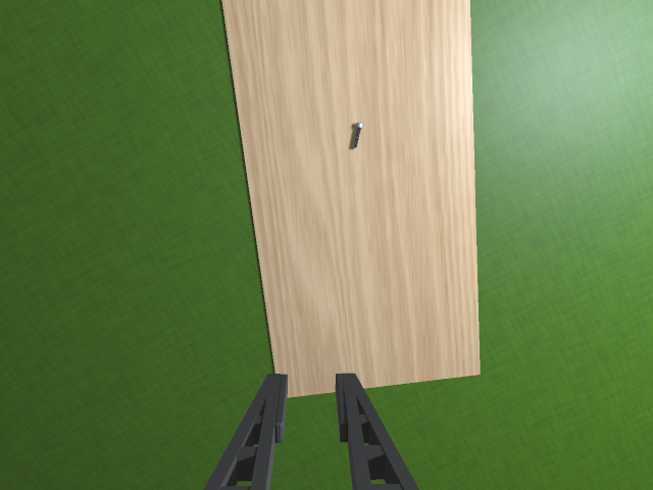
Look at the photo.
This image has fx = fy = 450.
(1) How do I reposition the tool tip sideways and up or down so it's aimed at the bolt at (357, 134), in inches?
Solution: right by 1.6 in, then up by 3.0 in
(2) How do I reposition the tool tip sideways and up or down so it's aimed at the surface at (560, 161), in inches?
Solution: right by 8.9 in, then up by 2.0 in
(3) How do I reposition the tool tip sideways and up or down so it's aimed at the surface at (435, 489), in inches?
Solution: right by 5.1 in, then down by 11.5 in
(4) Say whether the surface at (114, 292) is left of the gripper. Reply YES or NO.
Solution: YES
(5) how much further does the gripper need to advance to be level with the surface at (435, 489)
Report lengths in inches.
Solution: 10.9 in
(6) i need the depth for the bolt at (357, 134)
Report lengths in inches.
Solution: 15.2 in
